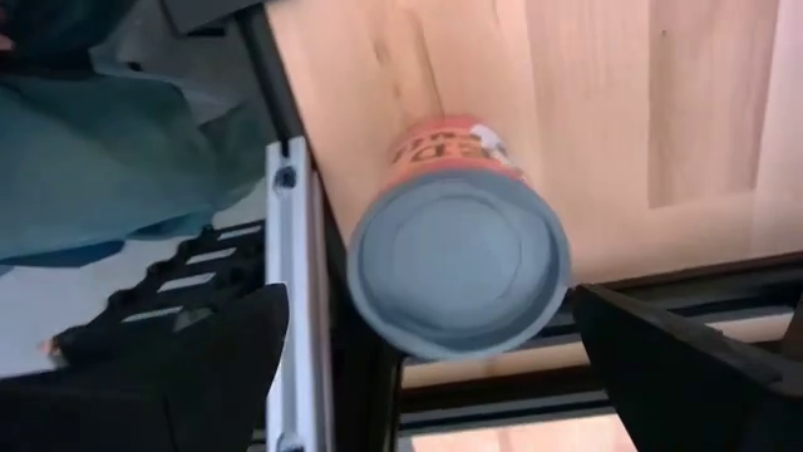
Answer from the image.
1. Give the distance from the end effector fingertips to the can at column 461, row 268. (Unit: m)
0.010 m.
